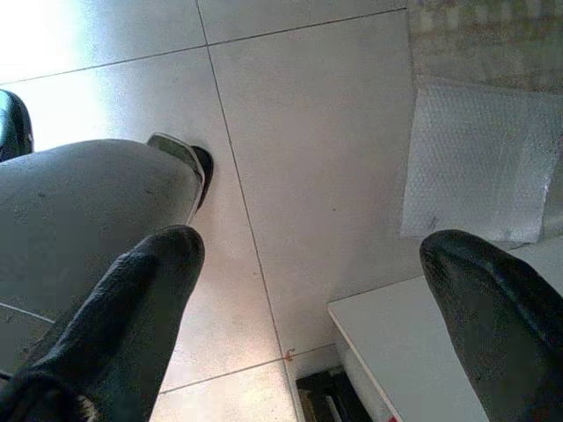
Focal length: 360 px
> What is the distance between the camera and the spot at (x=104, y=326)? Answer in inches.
Roughly 2.4 inches.
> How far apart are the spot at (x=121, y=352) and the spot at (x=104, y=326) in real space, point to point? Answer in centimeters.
Roughly 0.5 centimeters.
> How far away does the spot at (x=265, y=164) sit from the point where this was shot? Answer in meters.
Roughly 0.590 meters.
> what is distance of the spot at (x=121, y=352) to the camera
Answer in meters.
Roughly 0.060 meters.
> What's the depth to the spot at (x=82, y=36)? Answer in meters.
Roughly 0.514 meters.
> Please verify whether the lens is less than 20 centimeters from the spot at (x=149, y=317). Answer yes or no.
Yes.
